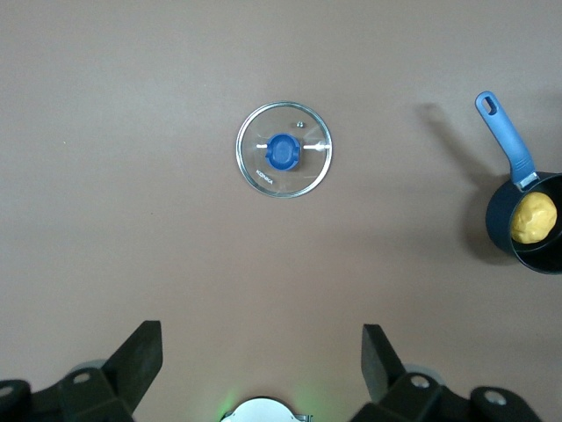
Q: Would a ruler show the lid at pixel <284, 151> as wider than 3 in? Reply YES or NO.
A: YES
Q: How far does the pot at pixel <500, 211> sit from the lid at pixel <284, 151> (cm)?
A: About 38.1 cm, straight-line.
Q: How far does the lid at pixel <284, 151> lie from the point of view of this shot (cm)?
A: 55.7 cm, roughly.
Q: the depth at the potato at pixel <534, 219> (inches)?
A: The camera is 22.1 in from the potato at pixel <534, 219>.
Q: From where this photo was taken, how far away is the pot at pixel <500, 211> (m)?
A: That's 0.575 m.
